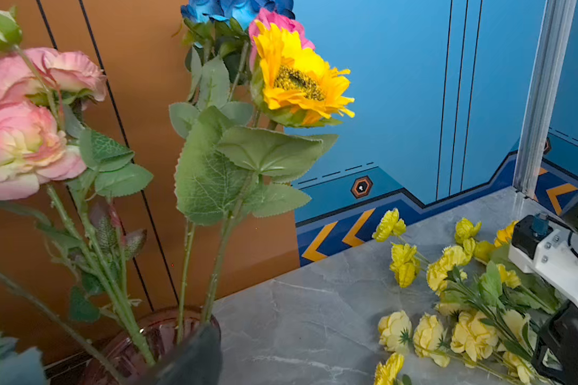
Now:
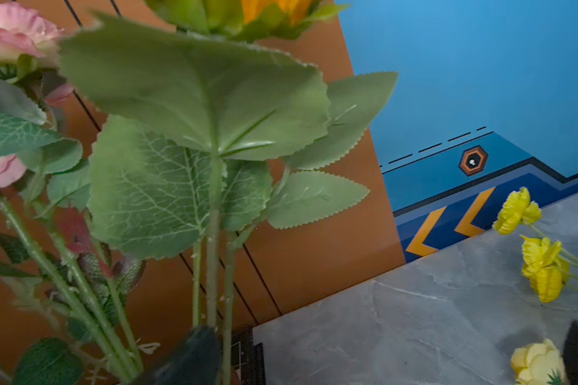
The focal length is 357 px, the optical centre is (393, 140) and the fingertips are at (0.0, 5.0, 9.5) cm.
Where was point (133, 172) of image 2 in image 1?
[199, 176]
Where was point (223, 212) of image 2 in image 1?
[242, 202]
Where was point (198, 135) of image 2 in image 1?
[253, 162]
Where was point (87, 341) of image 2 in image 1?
[95, 293]
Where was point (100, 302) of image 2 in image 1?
[108, 265]
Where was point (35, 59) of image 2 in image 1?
[89, 91]
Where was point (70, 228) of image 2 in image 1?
[94, 211]
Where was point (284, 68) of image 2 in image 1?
[311, 141]
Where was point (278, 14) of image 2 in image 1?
[314, 121]
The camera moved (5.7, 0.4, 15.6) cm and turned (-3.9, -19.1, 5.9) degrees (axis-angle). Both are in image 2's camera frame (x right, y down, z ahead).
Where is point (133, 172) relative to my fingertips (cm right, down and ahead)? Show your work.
Same point in image 1: (199, 176)
Lens distortion: small
Corrected for the turn = (199, 176) rotated by (3.9, 19.1, -5.9) degrees = (337, 161)
Shift in x = 337 − 133 = 204 px
Pixels from centre = 337 − 393 = -56 px
Depth = (focal length × move right − pixels from centre × move ahead) ÷ shift = (357 × 5.7 − (-56) × 15.6) ÷ 204 = (2034.9 − (-873.6)) ÷ 204 = 2908.5 ÷ 204 = 14.3 cm
Right of the camera = (x − centre x) × depth ÷ focal length = (133 − 393) × 14.3 ÷ 357 = -10.4 cm
Down from the camera = (y − centre y) × depth ÷ focal length = (172 − 140) × 14.3 ÷ 357 = 1.3 cm
From the fingertips = (right, down, depth) − fingertips = (-10.4, 1.3, 14.3) − (0.0, 5.0, 9.5) = (-10.4, -3.7, 4.8) cm
Would closing now pinch that exact spot? no
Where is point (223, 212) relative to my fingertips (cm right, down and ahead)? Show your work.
Same point in image 1: (242, 202)
Lens distortion: small
Corrected for the turn = (242, 202) rotated by (3.9, 19.1, -5.9) degrees = (375, 181)
Shift in x = 375 − 223 = 152 px
Pixels from centre = 375 − 393 = -18 px
Depth = (focal length × move right − pixels from centre × move ahead) ÷ shift = (357 × 5.7 − (-18) × 15.6) ÷ 152 = (2034.9 − (-280.8)) ÷ 152 = 2315.7 ÷ 152 = 15.2 cm
Right of the camera ≈ -7.3 cm
Down from the camera ≈ 2.9 cm
From the fingertips = (right, down, depth) − fingertips = (-7.3, 2.9, 15.2) − (0.0, 5.0, 9.5) = (-7.3, -2.1, 5.7) cm
Would closing now pinch that exact spot? no
